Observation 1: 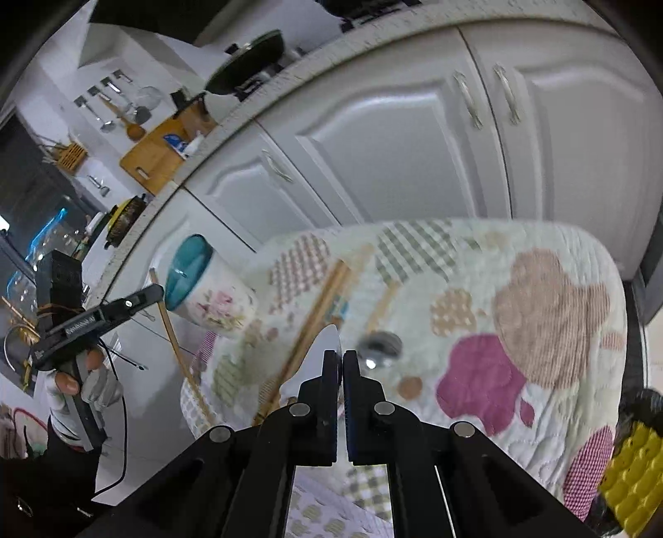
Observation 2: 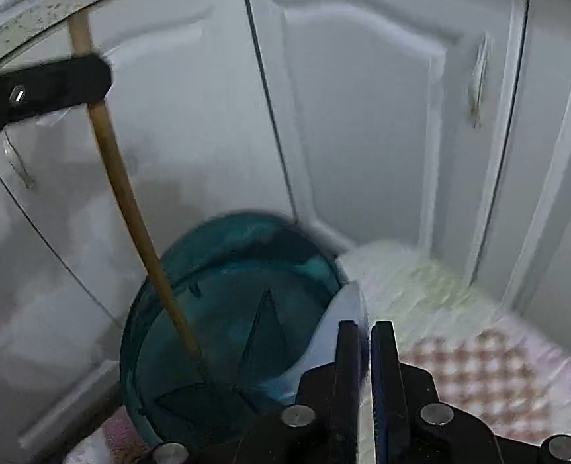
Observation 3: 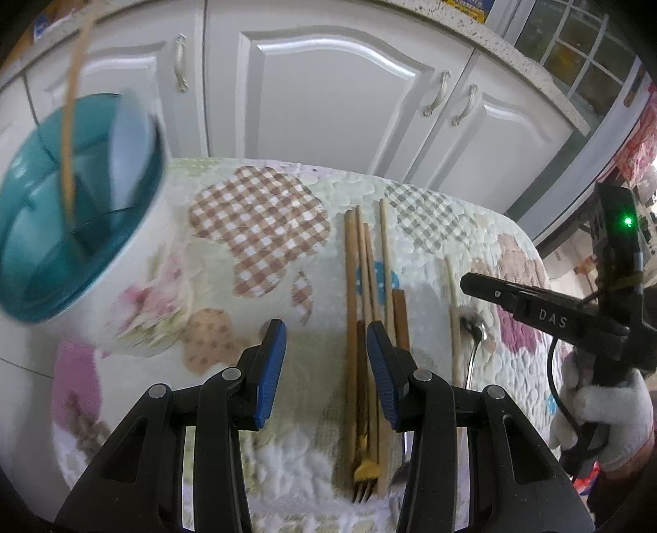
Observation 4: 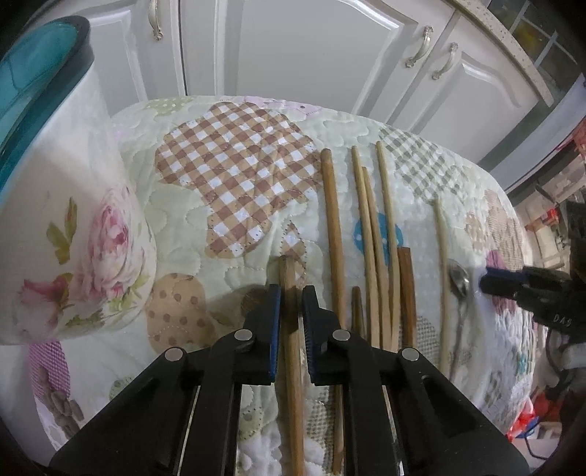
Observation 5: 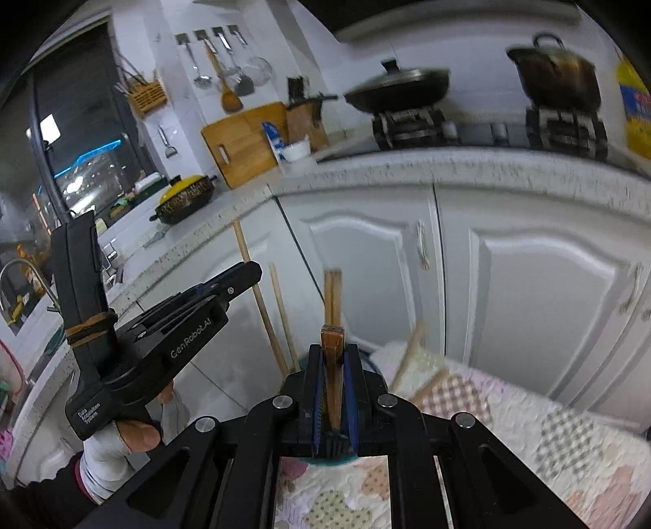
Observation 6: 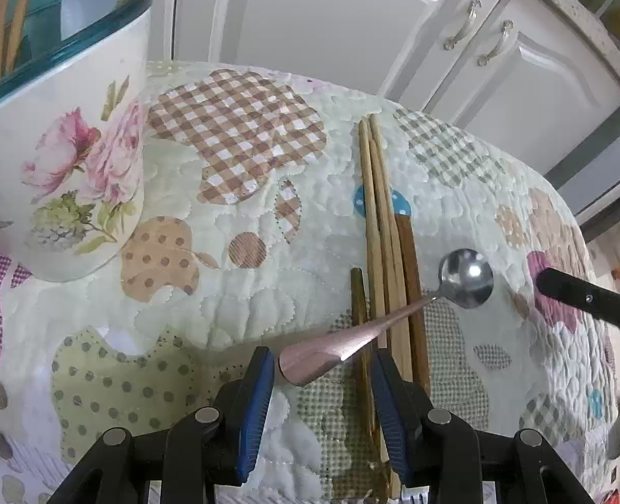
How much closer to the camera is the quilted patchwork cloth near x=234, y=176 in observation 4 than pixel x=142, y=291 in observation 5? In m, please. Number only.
0.289

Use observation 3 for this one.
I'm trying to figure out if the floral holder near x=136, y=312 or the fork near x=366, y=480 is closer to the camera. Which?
floral holder

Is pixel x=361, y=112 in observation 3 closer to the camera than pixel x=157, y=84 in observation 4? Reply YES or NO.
NO

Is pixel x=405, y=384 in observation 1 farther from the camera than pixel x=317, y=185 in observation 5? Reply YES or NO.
NO

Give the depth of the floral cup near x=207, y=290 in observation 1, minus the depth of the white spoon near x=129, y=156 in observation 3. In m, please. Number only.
0.223

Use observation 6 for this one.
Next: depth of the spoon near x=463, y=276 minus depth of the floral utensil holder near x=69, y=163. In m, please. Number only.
0.110

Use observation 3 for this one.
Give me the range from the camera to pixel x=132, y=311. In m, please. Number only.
0.086

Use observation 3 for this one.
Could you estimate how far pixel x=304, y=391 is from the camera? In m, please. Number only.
0.157

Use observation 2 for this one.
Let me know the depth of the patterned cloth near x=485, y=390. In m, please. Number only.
0.244

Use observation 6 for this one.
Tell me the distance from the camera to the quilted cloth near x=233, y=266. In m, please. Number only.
0.157

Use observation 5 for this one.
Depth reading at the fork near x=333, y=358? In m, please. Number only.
0.122

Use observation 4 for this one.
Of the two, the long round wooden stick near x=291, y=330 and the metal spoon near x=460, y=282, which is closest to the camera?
long round wooden stick

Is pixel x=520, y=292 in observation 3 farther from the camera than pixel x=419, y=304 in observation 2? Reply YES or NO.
NO

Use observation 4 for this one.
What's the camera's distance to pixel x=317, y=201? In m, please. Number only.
0.155

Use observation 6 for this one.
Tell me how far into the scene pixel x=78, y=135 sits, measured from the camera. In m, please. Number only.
0.073

